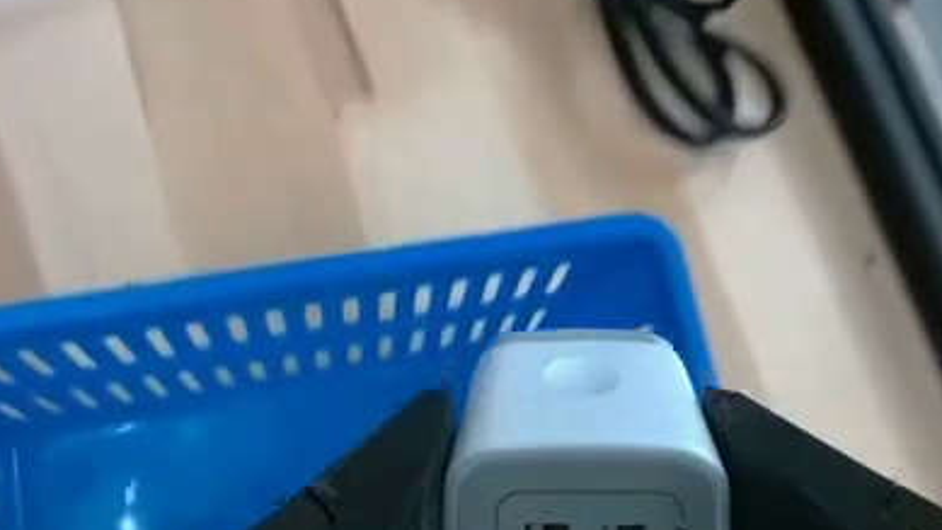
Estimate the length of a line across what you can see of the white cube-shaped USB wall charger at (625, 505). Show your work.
Real span ~ 2.9 cm
Edges: (444, 505), (727, 505)
Apparent span = 727 - 444 = 283 px
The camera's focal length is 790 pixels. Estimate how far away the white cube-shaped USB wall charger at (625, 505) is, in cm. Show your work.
Depth = focal length * real span / apparent span = 790 * 2.9 / 283 = 8.1 cm
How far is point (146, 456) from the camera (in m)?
0.181
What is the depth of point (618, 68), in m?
0.233
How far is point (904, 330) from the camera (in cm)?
23.0
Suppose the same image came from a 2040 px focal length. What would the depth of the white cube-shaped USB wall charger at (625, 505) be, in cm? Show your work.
Depth = focal length * real span / apparent span = 2040 * 2.9 / 283 = 20.9 cm
